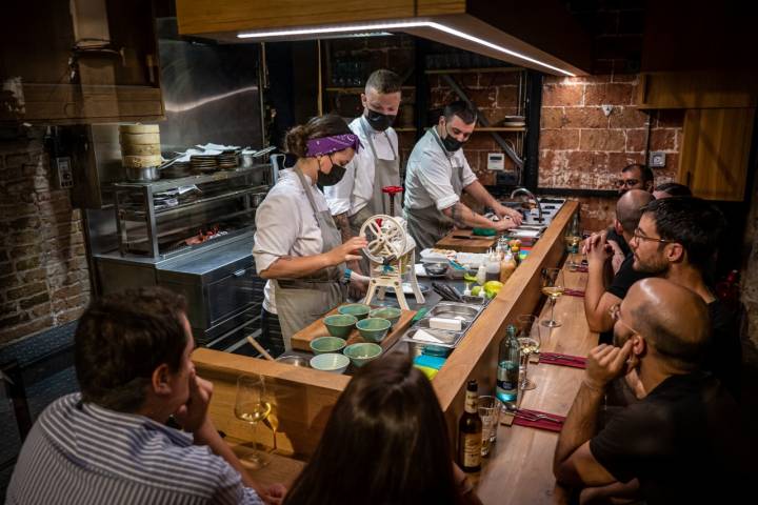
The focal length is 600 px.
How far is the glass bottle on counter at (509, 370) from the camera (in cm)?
234.8
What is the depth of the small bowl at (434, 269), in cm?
354.8
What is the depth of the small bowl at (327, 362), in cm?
226.6
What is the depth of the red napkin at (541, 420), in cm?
223.8
